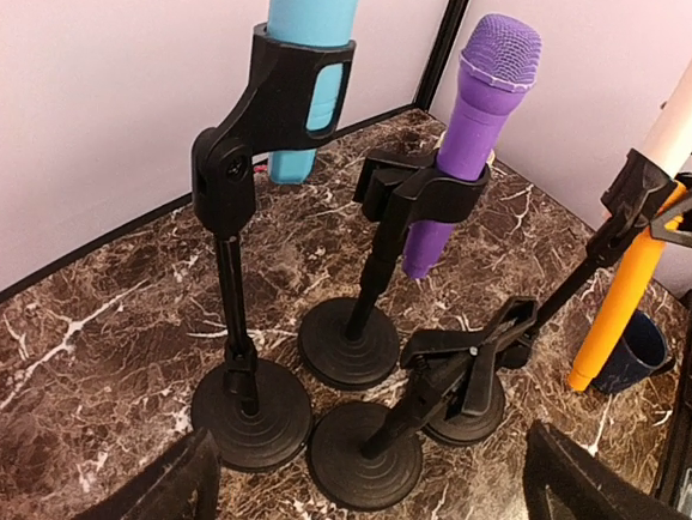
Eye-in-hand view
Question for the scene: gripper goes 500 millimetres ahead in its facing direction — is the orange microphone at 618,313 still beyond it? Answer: no
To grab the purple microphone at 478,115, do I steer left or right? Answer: right
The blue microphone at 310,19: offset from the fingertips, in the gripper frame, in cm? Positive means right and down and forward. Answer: [-2.1, -10.3, 8.4]
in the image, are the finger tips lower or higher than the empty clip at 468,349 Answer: lower
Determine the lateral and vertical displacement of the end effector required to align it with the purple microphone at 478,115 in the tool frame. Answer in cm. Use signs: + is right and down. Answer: [6.7, -5.8]
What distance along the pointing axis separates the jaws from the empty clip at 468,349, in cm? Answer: 8.7
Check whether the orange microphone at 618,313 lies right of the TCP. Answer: yes
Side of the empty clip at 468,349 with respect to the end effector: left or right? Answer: right
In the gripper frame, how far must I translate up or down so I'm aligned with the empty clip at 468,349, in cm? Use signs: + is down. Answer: 3.8
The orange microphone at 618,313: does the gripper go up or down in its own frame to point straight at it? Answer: down
